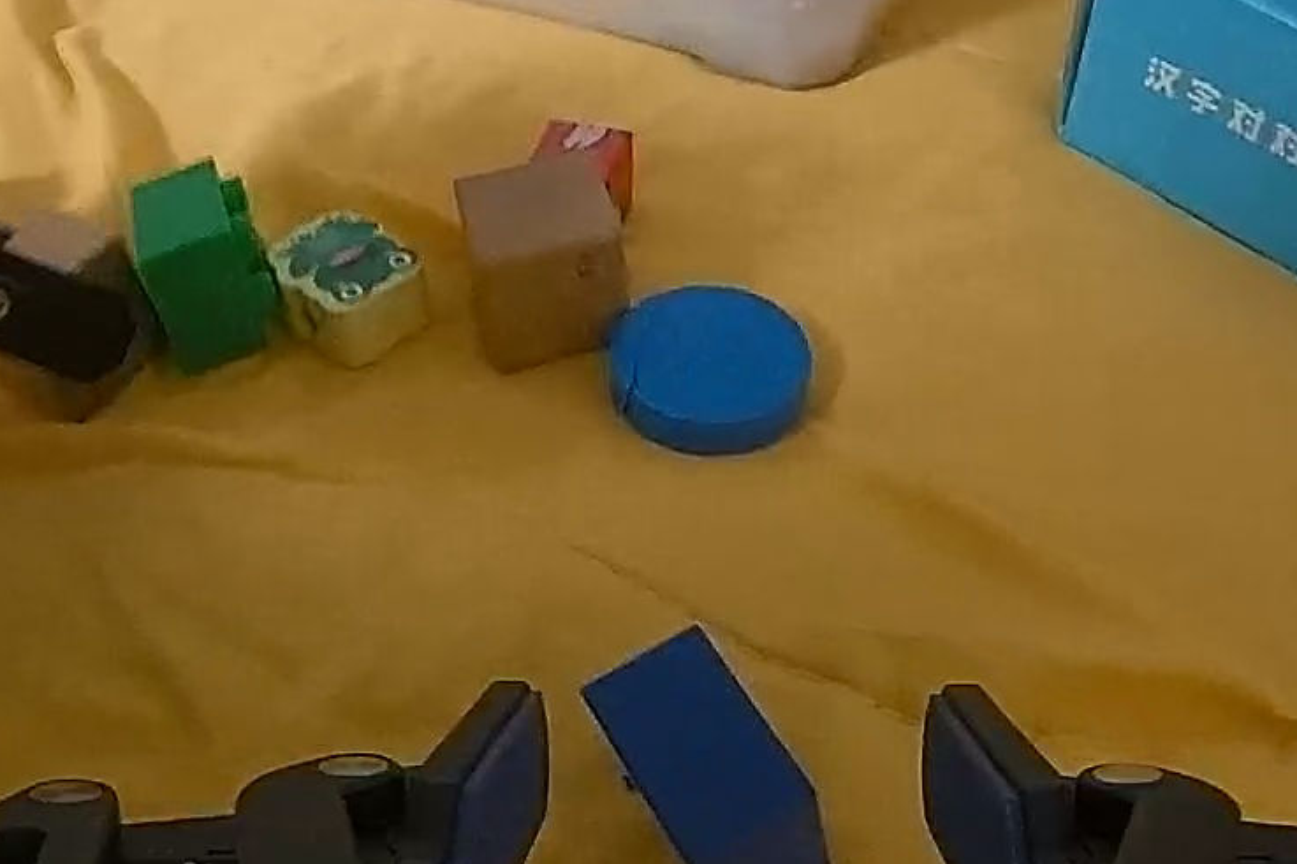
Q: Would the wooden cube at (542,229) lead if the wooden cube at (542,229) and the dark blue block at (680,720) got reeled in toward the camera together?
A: no
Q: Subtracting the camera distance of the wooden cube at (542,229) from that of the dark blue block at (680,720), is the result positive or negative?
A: negative
